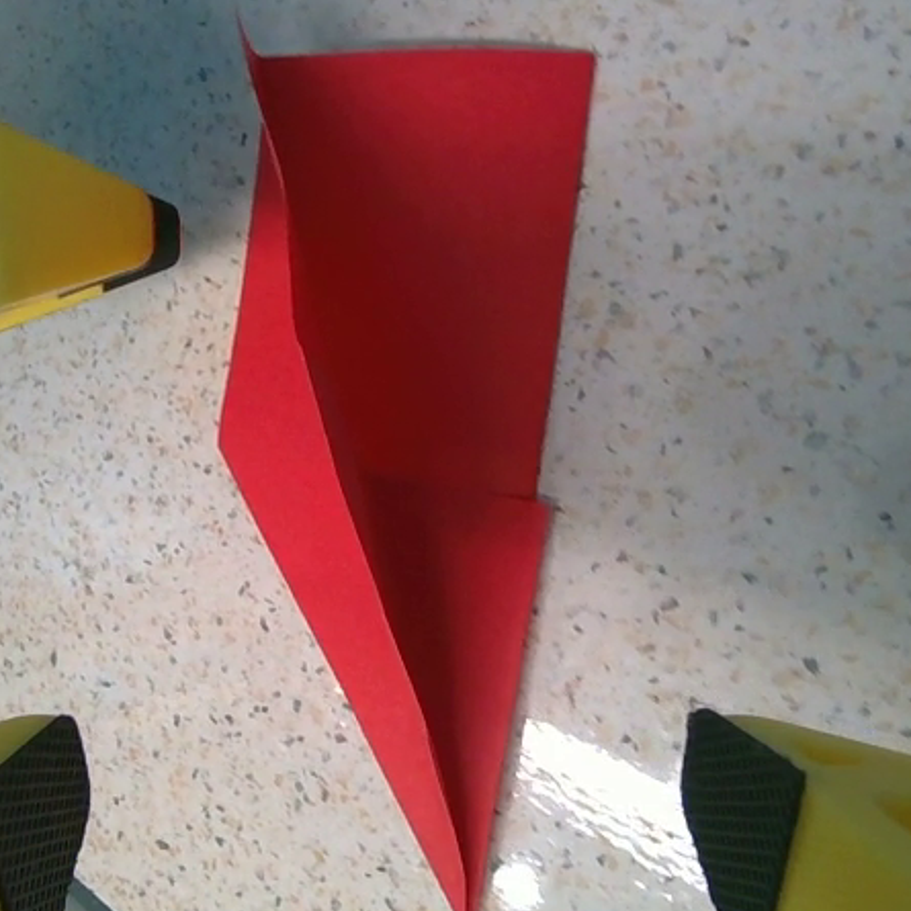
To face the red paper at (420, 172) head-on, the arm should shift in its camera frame up.
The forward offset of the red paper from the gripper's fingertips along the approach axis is 13.1 cm.
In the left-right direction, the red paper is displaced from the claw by 0.9 cm right.
